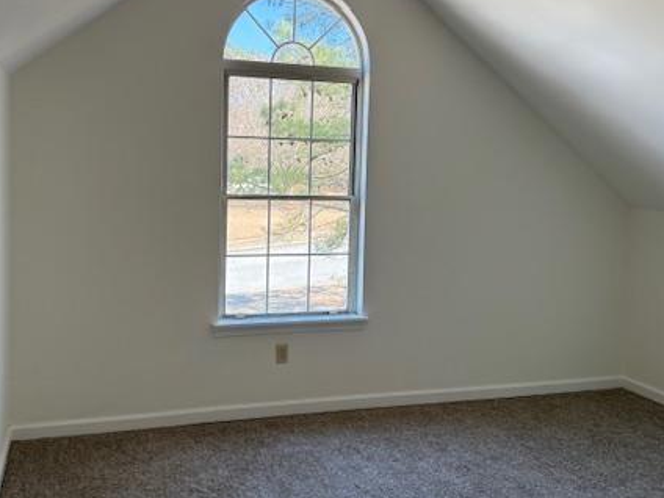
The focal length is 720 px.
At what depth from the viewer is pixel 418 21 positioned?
3.83 meters

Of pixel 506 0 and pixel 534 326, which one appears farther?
pixel 534 326

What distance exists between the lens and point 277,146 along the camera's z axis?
3.76 m

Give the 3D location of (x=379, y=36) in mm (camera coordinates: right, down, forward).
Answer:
(251, -1118, 3773)

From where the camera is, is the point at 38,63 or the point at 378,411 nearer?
the point at 38,63

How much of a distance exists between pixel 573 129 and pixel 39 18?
113 inches

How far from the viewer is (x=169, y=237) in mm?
3514

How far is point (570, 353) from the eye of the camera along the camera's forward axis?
4411mm

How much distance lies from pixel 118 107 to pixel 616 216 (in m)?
2.94

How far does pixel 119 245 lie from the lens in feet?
11.2

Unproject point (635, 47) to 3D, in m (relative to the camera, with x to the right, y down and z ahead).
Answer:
(1.22, -0.81, 2.94)

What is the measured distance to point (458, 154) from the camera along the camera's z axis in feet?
13.1

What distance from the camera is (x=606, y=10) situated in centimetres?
282

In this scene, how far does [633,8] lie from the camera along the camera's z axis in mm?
2709

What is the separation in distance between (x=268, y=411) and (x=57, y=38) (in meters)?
2.09

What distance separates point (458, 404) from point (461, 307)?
0.54 metres

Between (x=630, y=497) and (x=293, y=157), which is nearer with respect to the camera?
(x=630, y=497)

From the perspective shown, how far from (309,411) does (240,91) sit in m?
1.71

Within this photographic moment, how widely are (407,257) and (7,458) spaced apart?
86.2 inches

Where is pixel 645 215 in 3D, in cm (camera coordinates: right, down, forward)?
(184, -20, 435)

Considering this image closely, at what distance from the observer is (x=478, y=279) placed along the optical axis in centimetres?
414
